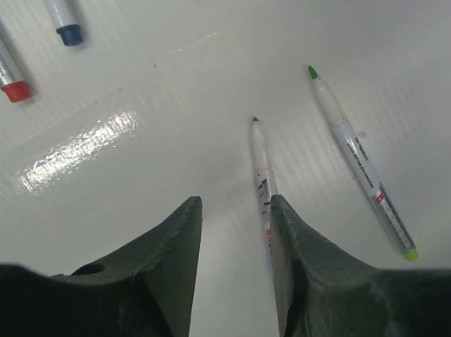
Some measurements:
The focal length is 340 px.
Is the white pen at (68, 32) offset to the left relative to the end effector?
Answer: Yes
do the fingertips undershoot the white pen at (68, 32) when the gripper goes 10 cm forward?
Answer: No
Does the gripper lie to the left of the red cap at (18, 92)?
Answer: No
